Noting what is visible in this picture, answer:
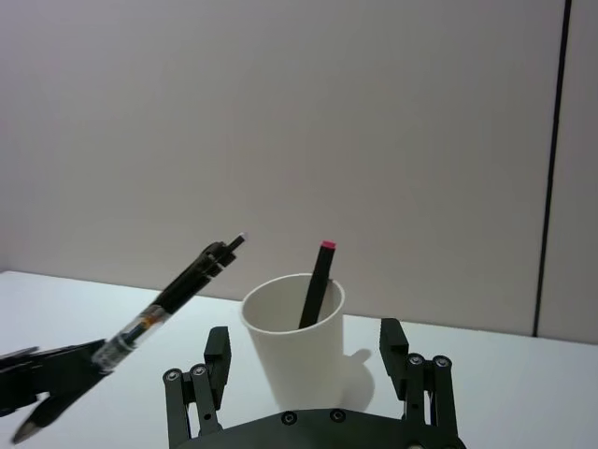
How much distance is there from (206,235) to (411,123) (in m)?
0.31

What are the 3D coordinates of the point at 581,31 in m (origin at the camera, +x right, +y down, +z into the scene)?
(0.202, -0.137, 0.259)

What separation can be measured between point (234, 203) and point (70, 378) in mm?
306

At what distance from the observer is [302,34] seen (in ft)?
1.12

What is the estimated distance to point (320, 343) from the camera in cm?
27.9

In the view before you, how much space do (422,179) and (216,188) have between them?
0.25 meters

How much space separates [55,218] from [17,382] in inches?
22.00

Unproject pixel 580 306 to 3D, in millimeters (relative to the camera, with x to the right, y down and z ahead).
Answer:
(268, 77, 345)

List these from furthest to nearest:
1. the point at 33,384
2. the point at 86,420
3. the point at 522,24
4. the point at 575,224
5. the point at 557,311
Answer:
the point at 86,420 → the point at 557,311 → the point at 575,224 → the point at 522,24 → the point at 33,384

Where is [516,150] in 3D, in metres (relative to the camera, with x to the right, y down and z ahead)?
(0.186, -0.064, 0.310)

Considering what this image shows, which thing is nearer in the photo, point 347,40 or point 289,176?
point 347,40

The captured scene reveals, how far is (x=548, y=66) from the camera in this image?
10.88 inches

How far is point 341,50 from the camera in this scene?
33.2cm

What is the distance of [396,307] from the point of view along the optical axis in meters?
0.43

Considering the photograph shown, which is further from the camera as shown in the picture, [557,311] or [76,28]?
[76,28]

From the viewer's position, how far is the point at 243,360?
0.41 m

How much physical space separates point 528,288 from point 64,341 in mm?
574

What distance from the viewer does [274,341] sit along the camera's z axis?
0.27 metres

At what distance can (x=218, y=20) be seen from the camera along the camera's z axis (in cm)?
36.8

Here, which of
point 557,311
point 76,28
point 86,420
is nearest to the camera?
point 557,311

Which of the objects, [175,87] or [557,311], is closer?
[557,311]

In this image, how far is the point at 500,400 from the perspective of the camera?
30.3 centimetres

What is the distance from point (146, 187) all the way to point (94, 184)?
0.342 ft
